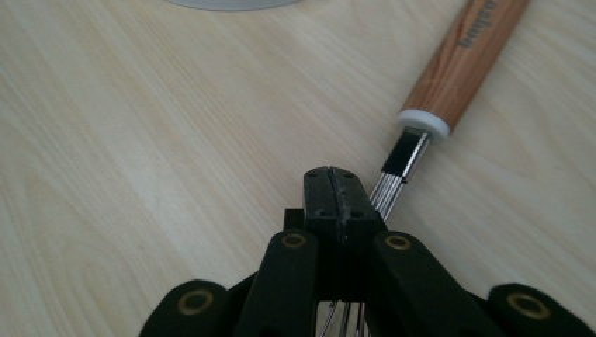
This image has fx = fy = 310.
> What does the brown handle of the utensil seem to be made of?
The handle seems to be made of wood.
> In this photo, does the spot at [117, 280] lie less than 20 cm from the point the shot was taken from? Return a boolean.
True
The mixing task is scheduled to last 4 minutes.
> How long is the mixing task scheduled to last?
It is scheduled to last 4 minutes.
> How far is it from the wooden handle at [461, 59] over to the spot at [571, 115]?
Roughly 5.4 cm in a straight line.
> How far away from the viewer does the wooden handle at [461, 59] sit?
About 12.0 cm.
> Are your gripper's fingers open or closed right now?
Your gripper's fingers are closed.
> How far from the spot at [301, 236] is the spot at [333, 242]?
I'd say 0.9 cm.
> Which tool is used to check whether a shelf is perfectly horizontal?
A spirit level
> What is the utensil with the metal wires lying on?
A pale, grained surface
